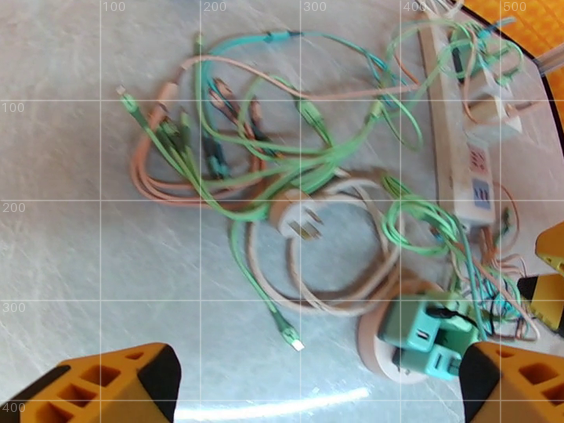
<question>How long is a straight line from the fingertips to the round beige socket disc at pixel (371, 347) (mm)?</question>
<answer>187 millimetres, roughly.</answer>
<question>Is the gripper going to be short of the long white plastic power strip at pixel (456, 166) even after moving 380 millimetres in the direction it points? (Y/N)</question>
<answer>N.</answer>
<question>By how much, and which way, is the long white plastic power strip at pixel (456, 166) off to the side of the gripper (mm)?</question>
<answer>My estimate is 155 millimetres right.</answer>
